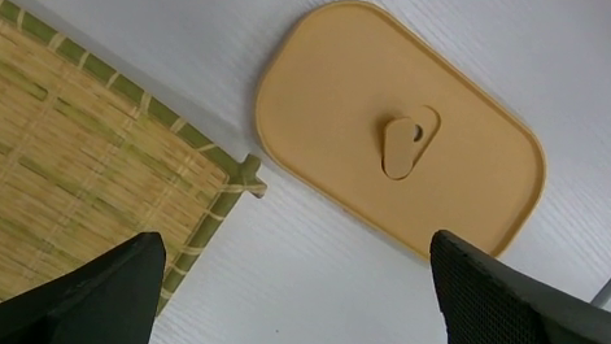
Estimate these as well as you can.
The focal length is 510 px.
Could a parallel gripper set to 0.15 m close around the lid at 367,116? (yes/no)
Yes.
